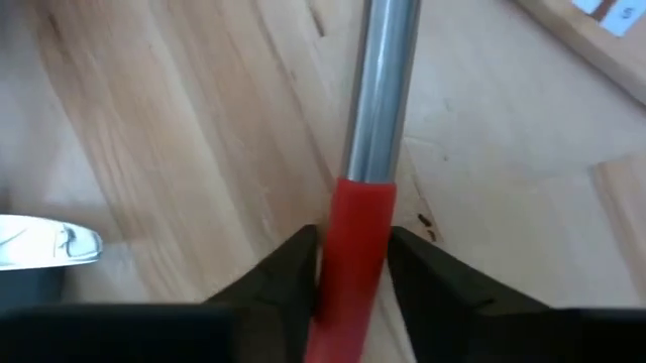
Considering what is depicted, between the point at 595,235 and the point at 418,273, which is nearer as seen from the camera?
the point at 418,273

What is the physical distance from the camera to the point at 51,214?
0.118 meters

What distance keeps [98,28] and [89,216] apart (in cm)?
6.5

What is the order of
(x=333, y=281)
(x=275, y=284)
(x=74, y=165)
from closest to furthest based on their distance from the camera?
(x=275, y=284), (x=333, y=281), (x=74, y=165)

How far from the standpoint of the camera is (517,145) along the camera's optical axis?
101 millimetres

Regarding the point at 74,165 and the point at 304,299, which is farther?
the point at 74,165

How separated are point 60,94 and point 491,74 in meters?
0.144

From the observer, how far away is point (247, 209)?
4.39 inches

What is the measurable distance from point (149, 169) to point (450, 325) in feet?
0.339

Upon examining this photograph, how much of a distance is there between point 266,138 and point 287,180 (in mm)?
15

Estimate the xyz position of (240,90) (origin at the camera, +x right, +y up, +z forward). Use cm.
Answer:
(-2.7, 3.0, 10.8)

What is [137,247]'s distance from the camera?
0.382 feet

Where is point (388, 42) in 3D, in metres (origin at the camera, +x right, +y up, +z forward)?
(0.018, 0.038, 0.089)

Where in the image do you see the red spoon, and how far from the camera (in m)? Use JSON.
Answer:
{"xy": [352, 242], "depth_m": 0.091}

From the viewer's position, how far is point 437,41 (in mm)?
101

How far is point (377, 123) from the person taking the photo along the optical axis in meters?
0.090

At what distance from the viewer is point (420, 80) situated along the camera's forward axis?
10.2 cm

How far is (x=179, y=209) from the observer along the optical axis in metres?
0.114
